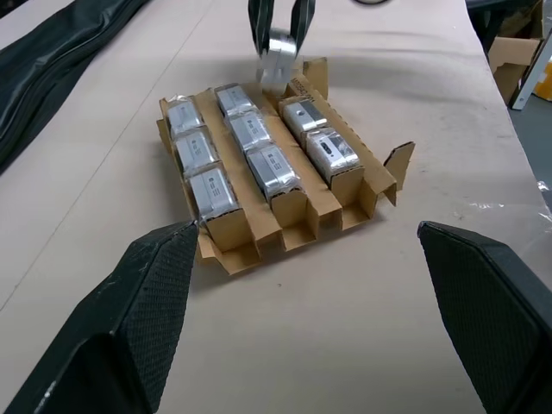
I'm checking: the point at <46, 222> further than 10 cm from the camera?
Yes
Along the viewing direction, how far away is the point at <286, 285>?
Its depth is about 22.3 cm.
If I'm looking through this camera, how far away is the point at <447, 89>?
Its depth is about 34.2 cm.
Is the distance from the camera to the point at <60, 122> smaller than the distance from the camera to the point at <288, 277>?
No
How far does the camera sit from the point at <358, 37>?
41.9 cm, roughly.
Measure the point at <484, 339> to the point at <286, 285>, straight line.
It comes to 15.8 cm.
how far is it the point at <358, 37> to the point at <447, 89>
~14.0 cm
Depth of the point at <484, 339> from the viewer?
It's 7.1 cm away.
